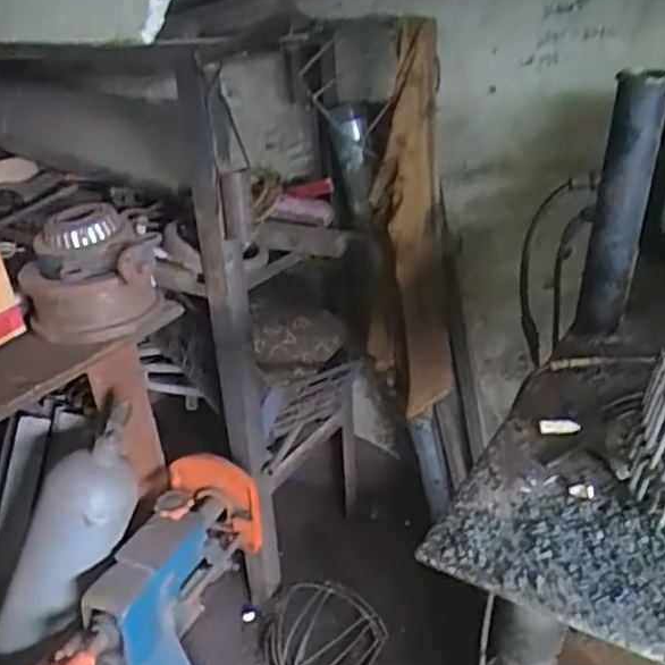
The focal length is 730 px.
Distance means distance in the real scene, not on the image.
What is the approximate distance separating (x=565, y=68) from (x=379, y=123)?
34.1cm

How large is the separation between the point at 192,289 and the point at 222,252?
13.8cm

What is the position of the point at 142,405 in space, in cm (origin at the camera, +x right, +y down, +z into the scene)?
(-34.8, 13.4, 133.9)

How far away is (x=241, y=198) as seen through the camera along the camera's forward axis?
1193 mm

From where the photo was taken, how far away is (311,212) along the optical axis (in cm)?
149.9

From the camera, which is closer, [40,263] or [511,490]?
[511,490]

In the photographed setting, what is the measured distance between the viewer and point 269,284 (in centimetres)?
161.6

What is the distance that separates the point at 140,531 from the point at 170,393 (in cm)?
49.2

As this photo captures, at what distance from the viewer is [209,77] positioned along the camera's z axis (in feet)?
3.726

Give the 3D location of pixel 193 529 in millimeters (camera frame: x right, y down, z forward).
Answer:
(-249, 352, 1308)

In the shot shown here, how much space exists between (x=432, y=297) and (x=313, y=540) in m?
0.853

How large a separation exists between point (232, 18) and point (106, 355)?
602 mm

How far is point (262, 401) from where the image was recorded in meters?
1.467

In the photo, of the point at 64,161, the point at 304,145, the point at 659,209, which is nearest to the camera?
the point at 659,209

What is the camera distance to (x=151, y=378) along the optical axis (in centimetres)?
172.2

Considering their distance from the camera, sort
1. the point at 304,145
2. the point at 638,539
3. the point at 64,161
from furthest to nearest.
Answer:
1. the point at 64,161
2. the point at 304,145
3. the point at 638,539

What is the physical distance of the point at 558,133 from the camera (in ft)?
4.346

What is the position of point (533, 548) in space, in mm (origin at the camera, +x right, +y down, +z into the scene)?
(153, 164, 559)

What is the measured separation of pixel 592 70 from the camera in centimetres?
130.6

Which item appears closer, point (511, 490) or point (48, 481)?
point (511, 490)

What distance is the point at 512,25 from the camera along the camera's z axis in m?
1.227

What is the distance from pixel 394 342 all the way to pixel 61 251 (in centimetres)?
63.9
